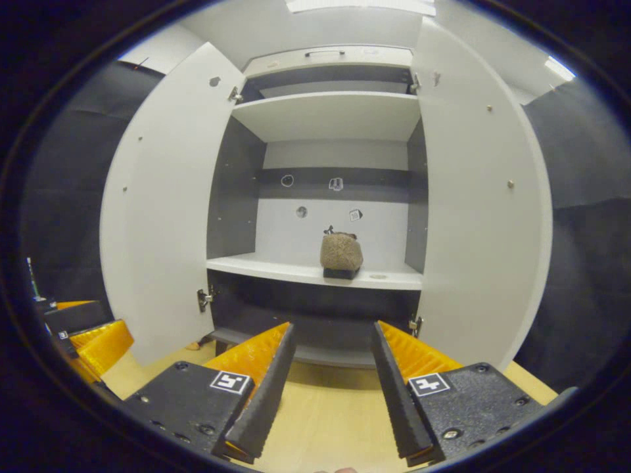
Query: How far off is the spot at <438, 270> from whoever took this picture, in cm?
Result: approximately 27.3 cm
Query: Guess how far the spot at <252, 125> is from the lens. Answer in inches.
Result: approximately 21.1 in
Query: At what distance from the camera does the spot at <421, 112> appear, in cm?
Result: approximately 33.1 cm
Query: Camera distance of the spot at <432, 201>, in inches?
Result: approximately 12.4 in
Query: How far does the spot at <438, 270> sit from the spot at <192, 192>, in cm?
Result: approximately 48.1 cm
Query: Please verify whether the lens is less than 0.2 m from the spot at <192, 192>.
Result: no
